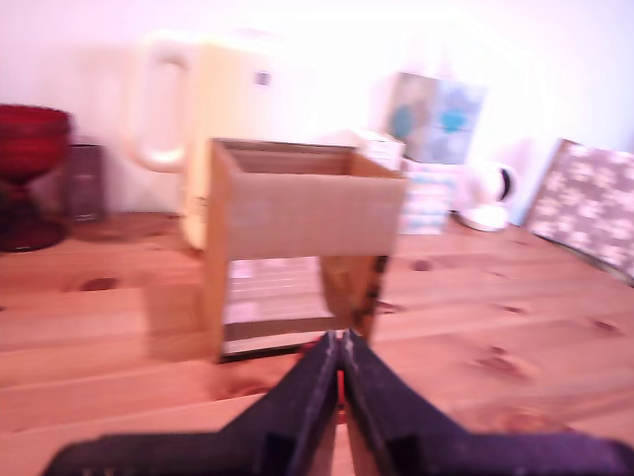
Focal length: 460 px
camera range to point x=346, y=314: 456 mm
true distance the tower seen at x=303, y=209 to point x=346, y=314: 144 mm
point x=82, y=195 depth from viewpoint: 621 mm
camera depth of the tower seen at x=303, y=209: 359 mm
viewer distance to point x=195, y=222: 581 mm
